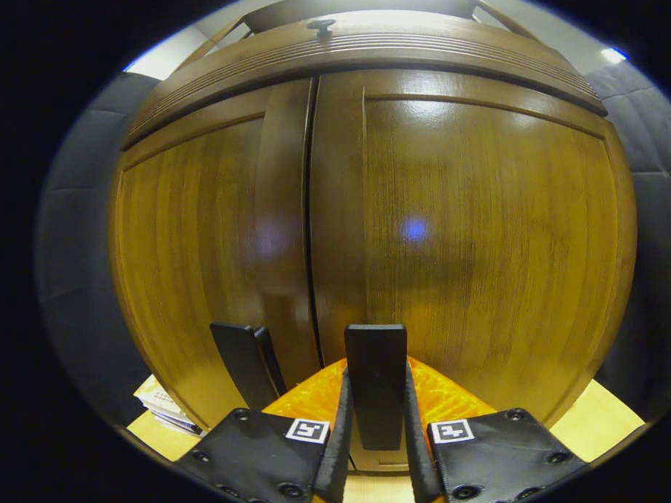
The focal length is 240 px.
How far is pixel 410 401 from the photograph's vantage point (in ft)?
0.26

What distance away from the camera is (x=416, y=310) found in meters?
0.13

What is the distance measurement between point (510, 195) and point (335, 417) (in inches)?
6.32

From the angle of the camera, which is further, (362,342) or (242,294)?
(242,294)

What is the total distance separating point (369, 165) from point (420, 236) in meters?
0.06

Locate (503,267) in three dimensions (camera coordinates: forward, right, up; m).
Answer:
(0.113, 0.100, -0.011)

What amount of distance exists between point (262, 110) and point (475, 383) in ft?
0.91

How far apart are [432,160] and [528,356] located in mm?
174

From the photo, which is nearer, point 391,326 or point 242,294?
point 391,326

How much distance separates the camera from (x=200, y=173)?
0.15 m

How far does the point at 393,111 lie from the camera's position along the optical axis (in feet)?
0.39

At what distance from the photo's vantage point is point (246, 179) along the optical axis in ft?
0.47

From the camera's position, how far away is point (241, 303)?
0.15 m

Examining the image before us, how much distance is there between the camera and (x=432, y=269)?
12.4cm

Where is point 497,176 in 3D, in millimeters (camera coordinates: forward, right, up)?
(107, 93, 53)

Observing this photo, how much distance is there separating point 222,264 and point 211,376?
13.5 centimetres

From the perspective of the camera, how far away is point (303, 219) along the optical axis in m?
0.13

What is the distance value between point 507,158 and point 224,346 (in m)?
0.21

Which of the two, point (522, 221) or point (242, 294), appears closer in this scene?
point (522, 221)

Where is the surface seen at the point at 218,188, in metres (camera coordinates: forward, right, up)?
(0.147, -0.085, 0.050)

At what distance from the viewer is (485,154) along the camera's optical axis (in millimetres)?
107
